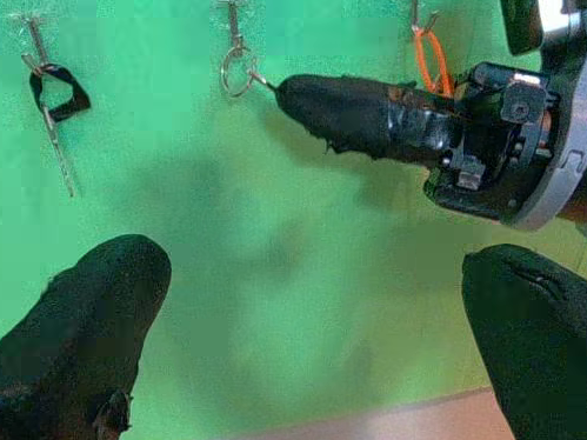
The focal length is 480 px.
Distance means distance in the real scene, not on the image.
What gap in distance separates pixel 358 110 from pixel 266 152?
0.272 feet

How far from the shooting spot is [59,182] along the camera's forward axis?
24.4 cm

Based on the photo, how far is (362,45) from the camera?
0.810ft

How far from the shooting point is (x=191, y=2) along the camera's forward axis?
8.65 inches

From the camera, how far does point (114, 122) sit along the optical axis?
23.6cm

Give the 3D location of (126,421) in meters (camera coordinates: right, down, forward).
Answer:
(-0.027, 0.033, 0.077)

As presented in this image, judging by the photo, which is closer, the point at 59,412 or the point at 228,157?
the point at 59,412

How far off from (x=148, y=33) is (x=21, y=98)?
2.67 inches

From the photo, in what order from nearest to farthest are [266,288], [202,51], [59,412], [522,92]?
[59,412], [522,92], [202,51], [266,288]

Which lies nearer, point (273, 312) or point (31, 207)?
point (31, 207)

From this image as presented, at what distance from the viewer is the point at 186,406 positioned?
1.131 feet

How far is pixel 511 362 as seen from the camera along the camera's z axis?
82mm

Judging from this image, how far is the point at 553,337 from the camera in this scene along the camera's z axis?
0.238ft

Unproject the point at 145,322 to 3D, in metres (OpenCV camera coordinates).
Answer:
(-0.028, 0.020, 0.090)

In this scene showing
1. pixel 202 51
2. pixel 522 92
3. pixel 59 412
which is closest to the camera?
pixel 59 412

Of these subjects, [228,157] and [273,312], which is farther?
[273,312]

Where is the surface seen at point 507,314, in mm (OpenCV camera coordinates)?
(37, 16, 84)

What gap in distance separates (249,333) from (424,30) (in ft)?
0.694

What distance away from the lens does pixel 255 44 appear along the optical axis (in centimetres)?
23.5

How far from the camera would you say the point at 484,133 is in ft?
0.607

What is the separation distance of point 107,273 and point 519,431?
0.072 m

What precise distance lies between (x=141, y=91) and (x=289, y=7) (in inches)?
3.24

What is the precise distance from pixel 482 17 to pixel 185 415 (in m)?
0.322
